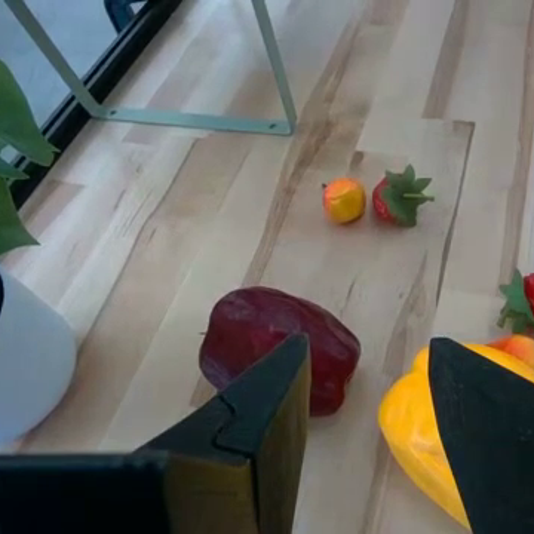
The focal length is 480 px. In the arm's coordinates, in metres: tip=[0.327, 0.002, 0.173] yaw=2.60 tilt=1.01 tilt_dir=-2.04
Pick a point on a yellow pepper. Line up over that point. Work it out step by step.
Yellow pepper: at (405, 414)
Where the gripper would land: (386, 509)
Gap right in the image ≈ 0.011 m
Gap up in the image ≈ 0.026 m
Image right, in the arm's axes = (cos(yaw), sin(yaw)) = (cos(2.60), sin(2.60)) = (-0.857, 0.516)
Image up, in the arm's axes = (-sin(yaw), cos(yaw)) = (-0.516, -0.857)
Move = gap right × image right + gap up × image up = 0.011 × (-0.857, 0.516) + 0.026 × (-0.516, -0.857) = (-0.023, -0.017) m
Target = tip + move = (0.327, 0.002) + (-0.023, -0.017) = (0.304, -0.015) m
Length of the move = √((-0.023)² + (-0.017)²) = 0.029 m
Lined up before moving (within 0.02 m)? 0.029 ≥ 0.02, so no
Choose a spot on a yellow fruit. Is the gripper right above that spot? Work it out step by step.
Yellow fruit: at (343, 200)
Where the gripper would land: (386, 509)
Gap right in the image ≈ -0.014 m
Gap up in the image ≈ 0.185 m
Image right, in the arm's axes = (cos(yaw), sin(yaw)) = (cos(2.60), sin(2.60)) = (-0.857, 0.516)
Image up, in the arm's axes = (-sin(yaw), cos(yaw)) = (-0.516, -0.857)
Move = gap right × image right + gap up × image up = -0.014 × (-0.857, 0.516) + 0.185 × (-0.516, -0.857) = (-0.083, -0.166) m
Target = tip + move = (0.327, 0.002) + (-0.083, -0.166) = (0.244, -0.164) m
Length of the move = √((-0.083)² + (-0.166)²) = 0.186 m
Lined up (within 0.02 m)? 0.186 ≥ 0.02, so no
